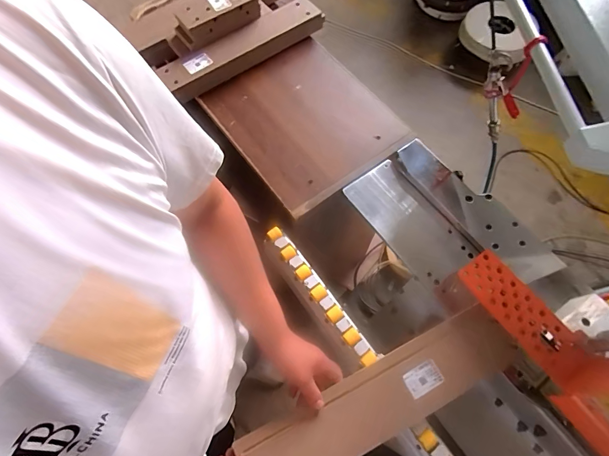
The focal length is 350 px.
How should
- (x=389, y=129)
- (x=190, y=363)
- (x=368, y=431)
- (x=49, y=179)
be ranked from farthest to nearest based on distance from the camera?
1. (x=389, y=129)
2. (x=368, y=431)
3. (x=190, y=363)
4. (x=49, y=179)

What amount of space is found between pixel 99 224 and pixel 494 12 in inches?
97.90

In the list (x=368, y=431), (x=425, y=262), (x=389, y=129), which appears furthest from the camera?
(x=389, y=129)

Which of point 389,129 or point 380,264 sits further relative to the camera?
point 380,264

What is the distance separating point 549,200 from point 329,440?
185.8cm

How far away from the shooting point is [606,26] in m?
0.548

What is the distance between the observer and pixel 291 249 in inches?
27.22

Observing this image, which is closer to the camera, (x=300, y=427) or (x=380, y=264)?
(x=300, y=427)

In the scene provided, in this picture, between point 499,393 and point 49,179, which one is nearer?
point 49,179

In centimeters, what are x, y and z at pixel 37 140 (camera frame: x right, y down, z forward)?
(-15.2, -5.0, 20.0)

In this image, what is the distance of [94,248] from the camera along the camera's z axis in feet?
0.729

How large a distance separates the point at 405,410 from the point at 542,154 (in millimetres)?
1877

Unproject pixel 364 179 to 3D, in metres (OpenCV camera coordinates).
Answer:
(0.131, -0.106, 0.750)

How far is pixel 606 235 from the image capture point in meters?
1.701

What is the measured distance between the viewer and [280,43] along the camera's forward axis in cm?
89.6

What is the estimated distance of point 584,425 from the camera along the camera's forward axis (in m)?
0.514

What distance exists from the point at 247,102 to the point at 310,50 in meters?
0.232

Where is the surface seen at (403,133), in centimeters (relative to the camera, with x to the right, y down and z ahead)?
(22.8, -21.7, 78.9)

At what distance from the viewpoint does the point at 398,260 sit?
154.2cm

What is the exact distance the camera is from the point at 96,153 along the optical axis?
228mm

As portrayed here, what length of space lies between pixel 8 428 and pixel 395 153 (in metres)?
0.733

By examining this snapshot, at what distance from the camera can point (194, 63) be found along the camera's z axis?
2.701 ft

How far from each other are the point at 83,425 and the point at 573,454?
746 millimetres
